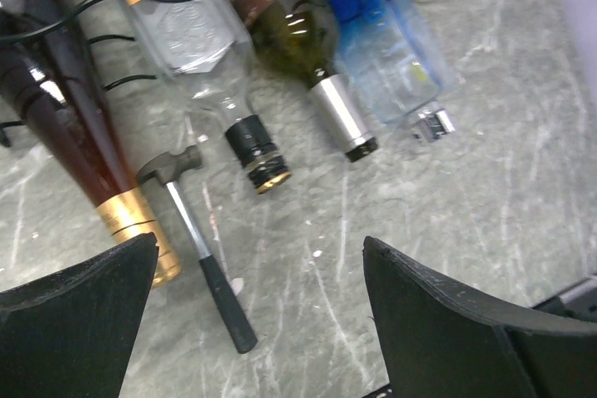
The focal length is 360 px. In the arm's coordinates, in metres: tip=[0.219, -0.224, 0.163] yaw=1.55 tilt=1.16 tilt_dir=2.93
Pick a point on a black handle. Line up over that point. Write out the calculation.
Black handle: at (234, 317)
Spot straight below the gripper: (192, 262)
Gap right in the image ≈ 0.033 m
Gap up in the image ≈ -0.041 m
Image right, in the arm's axes = (cos(yaw), sin(yaw)) = (cos(1.55), sin(1.55)) = (0.021, 1.000)
Image up, in the arm's axes = (-sin(yaw), cos(yaw)) = (-1.000, 0.021)
Move = gap right * image right + gap up * image up = 0.033 * (0.021, 1.000) + (-0.041) * (-1.000, 0.021) = (0.042, 0.032) m
New position = tip + move = (0.219, -0.224) + (0.042, 0.032) = (0.261, -0.192) m
Distance to move = sqrt(0.042^2 + 0.032^2) = 0.053 m
Lined up before the move (within 0.02 m)? 0.053 >= 0.02, so no
